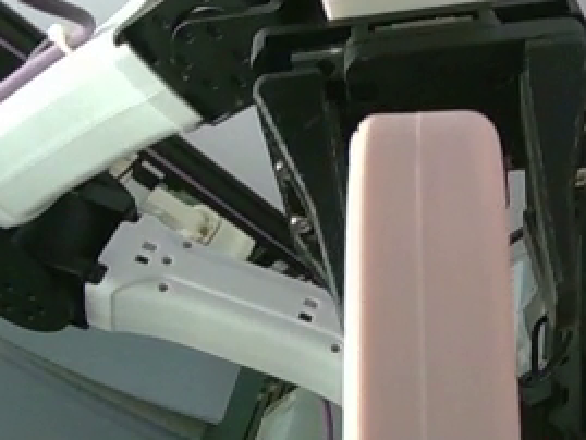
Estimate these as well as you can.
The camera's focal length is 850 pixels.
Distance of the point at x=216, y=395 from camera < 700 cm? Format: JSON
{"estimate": true}
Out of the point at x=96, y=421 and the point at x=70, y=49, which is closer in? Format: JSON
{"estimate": "point at x=70, y=49"}
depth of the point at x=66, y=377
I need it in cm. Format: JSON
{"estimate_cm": 361.0}
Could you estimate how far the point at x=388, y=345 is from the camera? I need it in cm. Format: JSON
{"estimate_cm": 6.1}
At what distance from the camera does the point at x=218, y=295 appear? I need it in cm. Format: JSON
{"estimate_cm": 52.5}
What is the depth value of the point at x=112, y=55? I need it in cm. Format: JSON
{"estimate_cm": 38.7}
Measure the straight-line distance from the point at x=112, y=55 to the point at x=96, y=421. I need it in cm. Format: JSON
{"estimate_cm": 339.2}
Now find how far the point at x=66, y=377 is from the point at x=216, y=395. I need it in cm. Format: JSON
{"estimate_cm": 59.4}
